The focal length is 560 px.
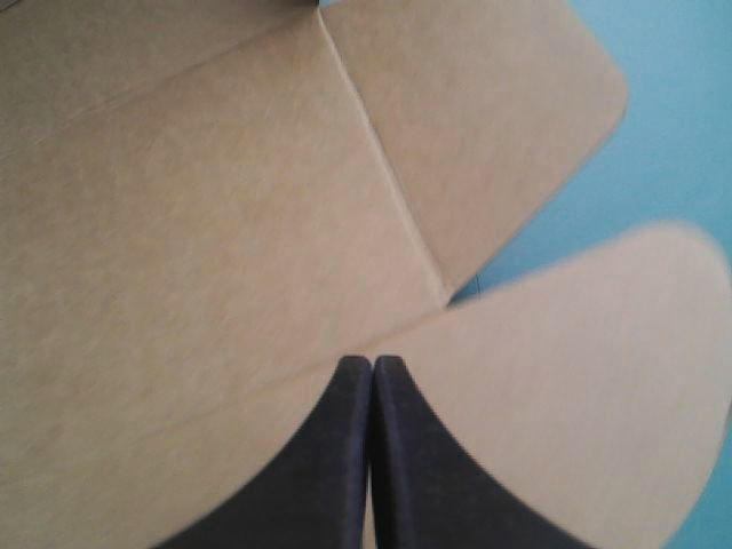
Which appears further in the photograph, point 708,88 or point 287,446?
point 708,88

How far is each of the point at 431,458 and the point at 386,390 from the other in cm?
2.2

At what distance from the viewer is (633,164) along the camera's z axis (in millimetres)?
334

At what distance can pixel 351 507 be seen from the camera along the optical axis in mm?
67

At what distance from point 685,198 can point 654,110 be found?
2.73 inches

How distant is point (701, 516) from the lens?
0.774 feet

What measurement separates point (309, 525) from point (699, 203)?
326 millimetres

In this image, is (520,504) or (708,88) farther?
(708,88)

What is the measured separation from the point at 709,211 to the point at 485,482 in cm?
30.3

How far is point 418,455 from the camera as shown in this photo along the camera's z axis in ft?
0.265

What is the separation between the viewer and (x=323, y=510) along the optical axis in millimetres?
66

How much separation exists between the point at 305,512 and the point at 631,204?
0.302m

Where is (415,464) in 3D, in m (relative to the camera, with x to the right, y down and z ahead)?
(0.007, 0.030, 0.078)

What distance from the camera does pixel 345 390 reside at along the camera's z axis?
100 mm

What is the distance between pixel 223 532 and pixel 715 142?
374 millimetres

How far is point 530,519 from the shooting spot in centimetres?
6.6

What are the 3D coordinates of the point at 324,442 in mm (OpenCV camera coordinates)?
(-6, 29, 84)

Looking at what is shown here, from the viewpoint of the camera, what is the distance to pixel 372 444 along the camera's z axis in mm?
101

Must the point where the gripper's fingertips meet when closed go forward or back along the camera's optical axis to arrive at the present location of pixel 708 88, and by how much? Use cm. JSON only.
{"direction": "forward", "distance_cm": 24.6}

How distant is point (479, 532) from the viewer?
0.062 meters

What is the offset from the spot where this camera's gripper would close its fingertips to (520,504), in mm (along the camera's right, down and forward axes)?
(18, -1, -53)

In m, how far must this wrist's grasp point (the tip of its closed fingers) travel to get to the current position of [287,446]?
0.041

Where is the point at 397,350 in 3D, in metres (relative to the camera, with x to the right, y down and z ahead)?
(0.015, 0.048, 0.263)
